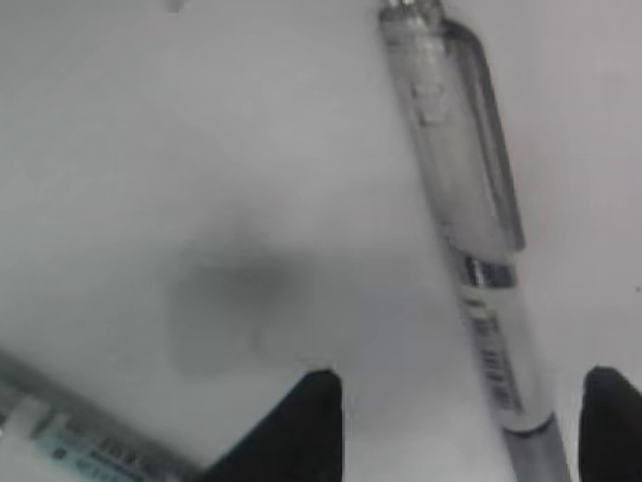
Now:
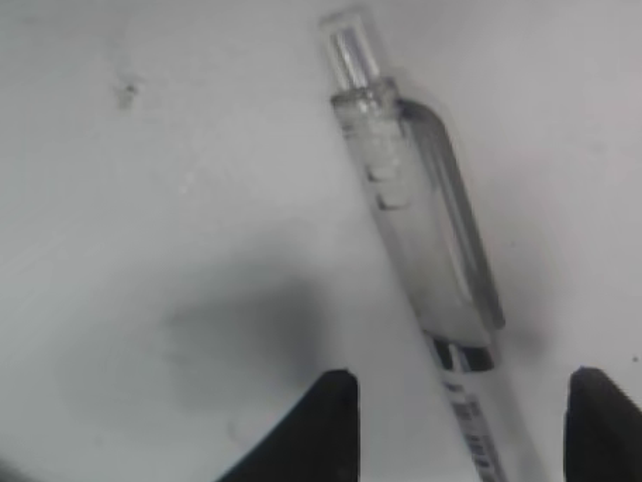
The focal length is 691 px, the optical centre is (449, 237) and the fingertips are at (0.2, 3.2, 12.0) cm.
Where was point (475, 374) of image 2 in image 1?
[496, 290]
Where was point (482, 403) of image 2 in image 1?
[501, 320]
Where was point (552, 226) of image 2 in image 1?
[572, 155]
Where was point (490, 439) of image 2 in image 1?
[507, 354]
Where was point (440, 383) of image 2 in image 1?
[457, 302]
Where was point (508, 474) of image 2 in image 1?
[521, 388]
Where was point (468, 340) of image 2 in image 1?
[491, 258]
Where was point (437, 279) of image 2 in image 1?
[466, 197]
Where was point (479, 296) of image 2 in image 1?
[504, 218]
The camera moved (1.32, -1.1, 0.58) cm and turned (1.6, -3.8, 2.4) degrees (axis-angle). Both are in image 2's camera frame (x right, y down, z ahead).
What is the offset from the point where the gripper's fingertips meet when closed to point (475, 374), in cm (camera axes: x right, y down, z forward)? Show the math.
Match in image 1: (496, 290)
Lens distortion: small
Corrected for the turn = (496, 290) rotated by (-1.6, 3.8, -2.4) degrees = (545, 307)
Shift in x = 545 − 475 = 70 px
Pixels from centre = 545 − 449 = 96 px
Depth = (focal length × move right − pixels from centre × move ahead) / shift = (691 × 1.32 − 96 × 0.58) / 70 = (912.12 − 55.68) / 70 = 856.44 / 70 = 12.2 cm
Right of the camera = (x − centre x) × depth / focal length = (475 − 449) × 12.2 / 691 = 0.5 cm
Down from the camera = (y − centre y) × depth / focal length = (374 − 237) × 12.2 / 691 = 2.4 cm
Offset = (right, down, depth) − fingertips = (0.5, 2.4, 12.2) − (0.2, 3.2, 12.0) = (0.3, -0.8, 0.2) cm
Would the fingertips close on that exact spot? yes
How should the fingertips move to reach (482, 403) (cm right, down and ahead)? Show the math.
Match in image 1: (501, 320)
Lens distortion: small
Corrected for the turn = (501, 320) rotated by (-1.6, 3.8, -2.4) degrees = (552, 337)
Shift in x = 552 − 482 = 70 px
Pixels from centre = 552 − 449 = 103 px
Depth = (focal length × move right − pixels from centre × move ahead) / shift = (691 × 1.32 − 103 × 0.58) / 70 = (912.12 − 59.74) / 70 = 852.38 / 70 = 12.2 cm
Right of the camera = (x − centre x) × depth / focal length = (482 − 449) × 12.2 / 691 = 0.6 cm
Down from the camera = (y − centre y) × depth / focal length = (403 − 237) × 12.2 / 691 = 2.9 cm
Offset = (right, down, depth) − fingertips = (0.6, 2.9, 12.2) − (0.2, 3.2, 12.0) = (0.4, -0.3, 0.2) cm
Would the fingertips close on that exact spot? yes
